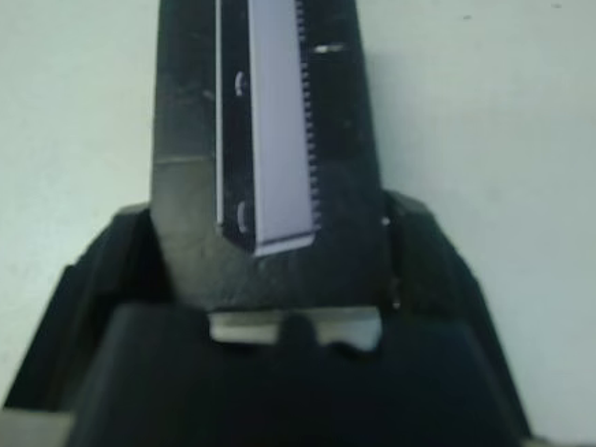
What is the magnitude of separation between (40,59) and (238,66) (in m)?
0.12

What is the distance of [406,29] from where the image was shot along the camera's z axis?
0.556ft

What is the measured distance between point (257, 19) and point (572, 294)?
123mm

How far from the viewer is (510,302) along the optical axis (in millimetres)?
128

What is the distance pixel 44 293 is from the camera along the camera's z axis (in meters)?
0.13

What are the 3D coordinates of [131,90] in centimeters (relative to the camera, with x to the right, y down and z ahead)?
(-6.8, -5.4, 16.2)

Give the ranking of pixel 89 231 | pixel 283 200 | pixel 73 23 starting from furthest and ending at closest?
pixel 73 23 > pixel 89 231 > pixel 283 200

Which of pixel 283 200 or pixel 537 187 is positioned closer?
pixel 283 200

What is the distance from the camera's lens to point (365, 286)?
9.0 cm

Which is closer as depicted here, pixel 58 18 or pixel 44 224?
pixel 44 224

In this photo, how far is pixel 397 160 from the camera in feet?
0.49

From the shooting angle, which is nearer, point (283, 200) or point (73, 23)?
point (283, 200)

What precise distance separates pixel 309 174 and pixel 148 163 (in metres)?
0.08

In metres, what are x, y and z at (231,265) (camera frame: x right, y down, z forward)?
(-0.015, 0.010, 0.091)

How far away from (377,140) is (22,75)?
6.05 inches

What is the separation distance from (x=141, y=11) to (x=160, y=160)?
116mm

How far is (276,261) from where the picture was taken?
9.2 cm

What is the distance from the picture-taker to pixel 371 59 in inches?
6.50

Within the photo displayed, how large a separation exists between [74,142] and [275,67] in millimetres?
96

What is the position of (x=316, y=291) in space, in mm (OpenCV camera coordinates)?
(4, 15, 89)

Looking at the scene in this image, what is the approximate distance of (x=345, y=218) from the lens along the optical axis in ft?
0.31

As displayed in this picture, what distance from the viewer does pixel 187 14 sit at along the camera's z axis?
11.5 centimetres

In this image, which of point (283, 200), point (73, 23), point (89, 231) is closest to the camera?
point (283, 200)
